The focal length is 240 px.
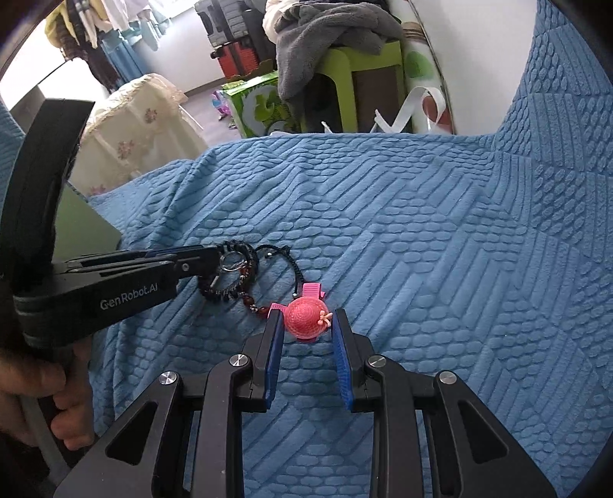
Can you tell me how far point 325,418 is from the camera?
0.116m

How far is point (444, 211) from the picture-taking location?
0.547 ft

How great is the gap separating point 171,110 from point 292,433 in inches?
34.38

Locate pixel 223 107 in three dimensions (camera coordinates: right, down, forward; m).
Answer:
(-0.458, -0.836, 1.090)

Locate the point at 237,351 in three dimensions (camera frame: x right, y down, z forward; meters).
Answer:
(-0.044, 0.064, 0.143)

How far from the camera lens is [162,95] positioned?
21.09 inches

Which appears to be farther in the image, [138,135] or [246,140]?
[138,135]

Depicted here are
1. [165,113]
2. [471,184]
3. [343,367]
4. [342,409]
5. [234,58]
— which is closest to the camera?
[343,367]

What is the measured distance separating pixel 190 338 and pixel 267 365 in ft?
0.351

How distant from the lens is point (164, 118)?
57.8cm

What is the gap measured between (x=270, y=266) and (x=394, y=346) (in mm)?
101

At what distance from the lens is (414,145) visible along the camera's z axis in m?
0.206

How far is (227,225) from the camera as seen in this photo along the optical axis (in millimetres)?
196

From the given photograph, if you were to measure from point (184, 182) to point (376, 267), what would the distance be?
0.729ft

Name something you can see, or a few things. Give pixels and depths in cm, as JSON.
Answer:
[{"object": "green stool", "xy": [345, 77], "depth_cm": 39.9}, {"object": "pink hat-shaped hair clip", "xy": [305, 314], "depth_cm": 11.8}]

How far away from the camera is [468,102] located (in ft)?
1.059

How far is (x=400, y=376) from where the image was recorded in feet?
0.218
